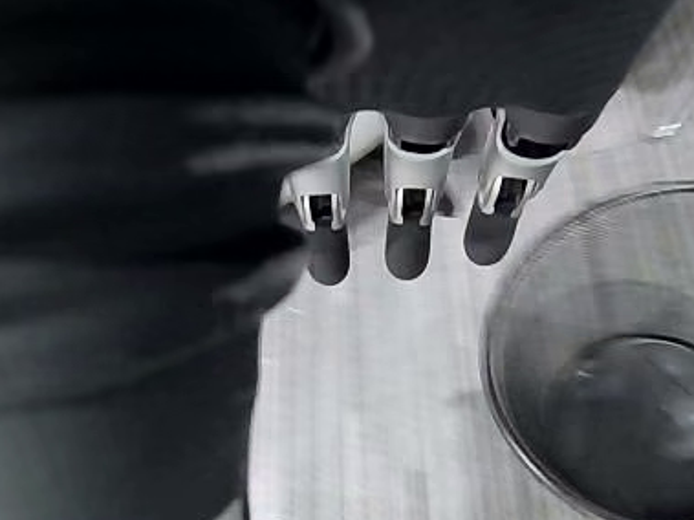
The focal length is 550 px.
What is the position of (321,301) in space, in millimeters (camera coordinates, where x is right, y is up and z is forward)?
(-34, -54, 712)

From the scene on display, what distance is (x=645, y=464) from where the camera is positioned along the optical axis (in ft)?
1.615

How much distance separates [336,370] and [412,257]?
1.678 ft

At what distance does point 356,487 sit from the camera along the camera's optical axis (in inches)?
23.62

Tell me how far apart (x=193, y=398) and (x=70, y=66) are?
34mm

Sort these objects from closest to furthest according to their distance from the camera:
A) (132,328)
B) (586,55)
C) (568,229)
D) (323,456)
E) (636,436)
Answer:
(132,328), (586,55), (568,229), (636,436), (323,456)

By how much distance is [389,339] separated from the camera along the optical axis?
652mm

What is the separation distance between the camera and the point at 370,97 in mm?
75

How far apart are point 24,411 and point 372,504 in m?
0.594

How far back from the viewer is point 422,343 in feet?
2.077

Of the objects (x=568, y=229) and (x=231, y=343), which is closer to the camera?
(x=231, y=343)

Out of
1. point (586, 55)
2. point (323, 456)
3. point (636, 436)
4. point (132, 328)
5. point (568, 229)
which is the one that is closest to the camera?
point (132, 328)

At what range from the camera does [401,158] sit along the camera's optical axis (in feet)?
0.444

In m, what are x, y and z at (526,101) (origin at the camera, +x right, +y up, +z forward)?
(0.027, 0.024, 0.085)

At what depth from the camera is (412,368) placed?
2.053 ft

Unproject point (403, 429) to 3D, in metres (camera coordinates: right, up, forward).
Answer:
(0.063, -0.190, 0.603)

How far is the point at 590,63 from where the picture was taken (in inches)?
3.04

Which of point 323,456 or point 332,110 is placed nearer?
point 332,110

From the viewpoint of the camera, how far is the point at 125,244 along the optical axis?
52mm

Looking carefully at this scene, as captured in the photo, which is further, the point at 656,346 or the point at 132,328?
the point at 656,346

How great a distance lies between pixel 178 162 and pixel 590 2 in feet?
0.163

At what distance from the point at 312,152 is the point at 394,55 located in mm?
15

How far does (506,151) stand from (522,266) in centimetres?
28.3
